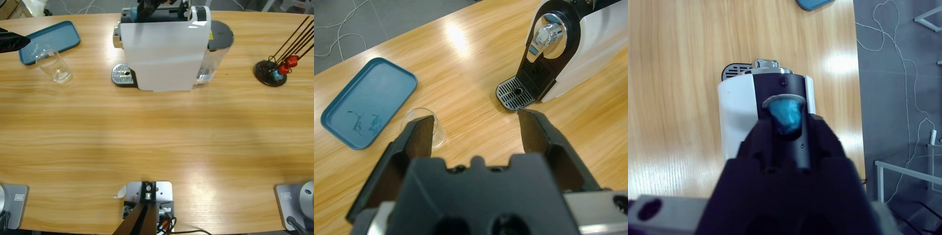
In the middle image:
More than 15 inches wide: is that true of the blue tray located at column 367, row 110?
nope

